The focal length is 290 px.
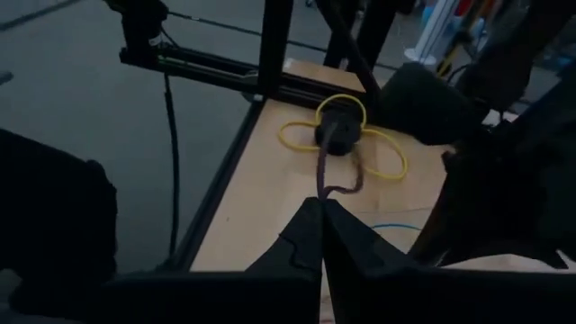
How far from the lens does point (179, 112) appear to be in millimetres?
1585

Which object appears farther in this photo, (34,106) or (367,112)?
(34,106)

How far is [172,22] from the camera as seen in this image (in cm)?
233.4

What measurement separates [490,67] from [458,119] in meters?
0.379

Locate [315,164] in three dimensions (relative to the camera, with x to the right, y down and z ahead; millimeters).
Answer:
(38, 2, 436)

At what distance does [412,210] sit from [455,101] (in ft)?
0.966

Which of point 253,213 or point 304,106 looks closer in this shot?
point 253,213

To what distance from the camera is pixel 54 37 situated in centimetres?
189.8

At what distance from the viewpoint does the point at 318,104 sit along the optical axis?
528 mm

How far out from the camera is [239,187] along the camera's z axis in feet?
1.255

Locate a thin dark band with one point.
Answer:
(335, 166)

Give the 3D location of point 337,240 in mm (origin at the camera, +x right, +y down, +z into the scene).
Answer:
(12, 19, 73)

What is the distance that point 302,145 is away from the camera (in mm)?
459

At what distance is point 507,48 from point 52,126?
1.711 metres

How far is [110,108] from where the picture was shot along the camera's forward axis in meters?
1.508

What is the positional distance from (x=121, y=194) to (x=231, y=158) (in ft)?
3.198

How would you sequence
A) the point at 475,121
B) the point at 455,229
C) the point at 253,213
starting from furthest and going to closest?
1. the point at 253,213
2. the point at 455,229
3. the point at 475,121

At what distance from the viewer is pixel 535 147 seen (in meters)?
0.140
